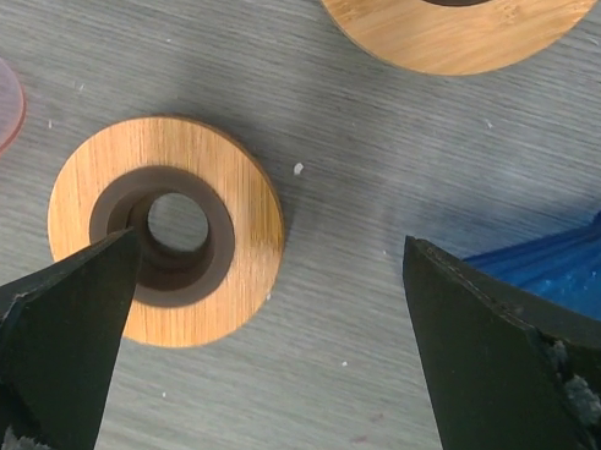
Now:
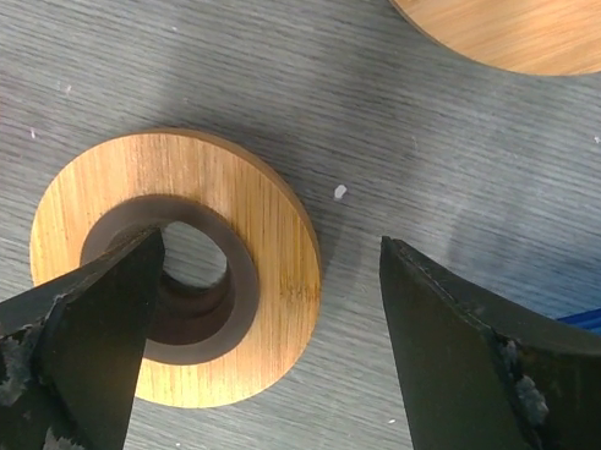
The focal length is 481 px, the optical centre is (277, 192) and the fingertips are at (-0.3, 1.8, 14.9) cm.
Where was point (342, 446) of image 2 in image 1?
[304, 389]
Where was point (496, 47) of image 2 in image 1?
[408, 54]
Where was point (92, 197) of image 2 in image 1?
[102, 169]
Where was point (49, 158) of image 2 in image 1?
[63, 144]
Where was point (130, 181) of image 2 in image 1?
[133, 155]
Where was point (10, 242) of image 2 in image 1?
[25, 216]
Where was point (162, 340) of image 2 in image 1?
[154, 288]
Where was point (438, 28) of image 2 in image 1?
[366, 40]
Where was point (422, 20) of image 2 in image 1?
[355, 34]
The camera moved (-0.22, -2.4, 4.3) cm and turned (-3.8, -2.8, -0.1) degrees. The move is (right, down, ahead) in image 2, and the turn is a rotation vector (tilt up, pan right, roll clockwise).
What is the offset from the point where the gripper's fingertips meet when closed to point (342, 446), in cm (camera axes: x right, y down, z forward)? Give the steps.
Match in image 1: (304, 389)
Lens distortion: small
With the camera's turn undone = (304, 389) rotated by (3.8, 2.8, 0.1) degrees = (326, 353)
Shift in y = 353 - 446 = -93 px
Pixels from centre = 353 - 192 = 161 px
Depth = (focal length * move down - pixels from centre * move ahead) / shift = (481 * (-2.4) - 161 * 4.3) / (-93) = (-1154.4 - 692.3) / (-93) = -1846.7 / (-93) = 19.9 cm
Right of the camera = (x - centre x) * depth / focal length = (342 - 277) * 19.9 / 481 = 2.7 cm
Down from the camera = (y - centre y) * depth / focal length = (446 - 192) * 19.9 / 481 = 10.5 cm
Offset = (right, down, depth) - fingertips = (2.7, 10.5, 19.9) - (-0.3, 1.8, 14.9) = (3.0, 8.7, 5.0) cm
Between the fingers? no
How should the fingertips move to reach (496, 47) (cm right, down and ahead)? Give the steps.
Match in image 1: (408, 54)
Lens distortion: small
With the camera's turn undone = (408, 54) rotated by (3.8, 2.8, 0.1) degrees = (437, 17)
Shift in x = 437 - 496 = -59 px
Pixels from centre = 437 - 277 = 160 px
Depth = (focal length * move right - pixels from centre * move ahead) / shift = (481 * (-0.22) - 160 * 4.3) / (-59) = (-105.82 - 688) / (-59) = -793.82 / (-59) = 13.5 cm
Right of the camera = (x - centre x) * depth / focal length = (496 - 277) * 13.5 / 481 = 6.1 cm
Down from the camera = (y - centre y) * depth / focal length = (47 - 192) * 13.5 / 481 = -4.1 cm
Offset = (right, down, depth) - fingertips = (6.1, -4.1, 13.5) - (-0.3, 1.8, 14.9) = (6.4, -5.9, -1.4) cm
Between the fingers? no
